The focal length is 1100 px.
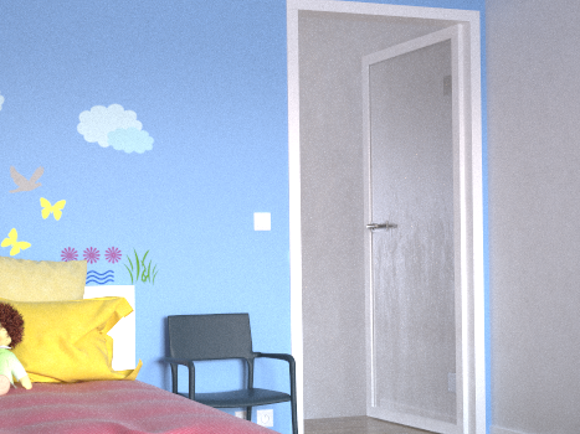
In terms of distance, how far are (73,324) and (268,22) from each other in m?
1.83

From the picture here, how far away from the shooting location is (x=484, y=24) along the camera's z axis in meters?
5.56

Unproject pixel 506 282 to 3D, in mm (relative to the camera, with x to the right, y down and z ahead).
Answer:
(1039, 317, 5371)

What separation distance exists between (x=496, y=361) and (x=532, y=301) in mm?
427

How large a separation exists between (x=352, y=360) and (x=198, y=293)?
221cm

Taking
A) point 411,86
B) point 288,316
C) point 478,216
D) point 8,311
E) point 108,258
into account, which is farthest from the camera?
point 411,86

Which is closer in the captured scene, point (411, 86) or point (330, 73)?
point (411, 86)

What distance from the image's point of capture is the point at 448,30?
5633 millimetres

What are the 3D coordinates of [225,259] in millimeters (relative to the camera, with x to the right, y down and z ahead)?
(-293, 195, 4968)

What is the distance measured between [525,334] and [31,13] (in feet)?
8.80

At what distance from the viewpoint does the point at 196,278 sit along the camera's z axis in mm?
4912

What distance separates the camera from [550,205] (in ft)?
16.6

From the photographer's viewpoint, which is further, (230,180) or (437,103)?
(437,103)

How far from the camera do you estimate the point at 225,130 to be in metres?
5.00

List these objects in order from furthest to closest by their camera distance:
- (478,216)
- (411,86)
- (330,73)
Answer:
(330,73) → (411,86) → (478,216)

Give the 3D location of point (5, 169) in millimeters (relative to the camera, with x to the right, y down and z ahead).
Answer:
(-1203, -203, 4599)

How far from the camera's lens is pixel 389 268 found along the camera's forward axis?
20.1 feet

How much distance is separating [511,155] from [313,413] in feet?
9.15

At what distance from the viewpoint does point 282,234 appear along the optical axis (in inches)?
200

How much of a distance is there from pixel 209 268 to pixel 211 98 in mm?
769

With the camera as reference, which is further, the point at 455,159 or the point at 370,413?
the point at 370,413

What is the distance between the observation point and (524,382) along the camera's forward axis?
5226 millimetres

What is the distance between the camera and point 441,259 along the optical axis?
569 centimetres
